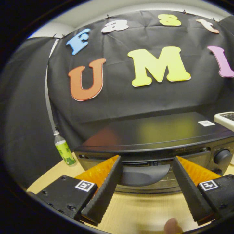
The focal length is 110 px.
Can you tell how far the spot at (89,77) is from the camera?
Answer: Depth: 651 mm.
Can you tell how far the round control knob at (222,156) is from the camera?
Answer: Depth: 94 mm.
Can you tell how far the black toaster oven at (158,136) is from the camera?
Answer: Depth: 182 mm.
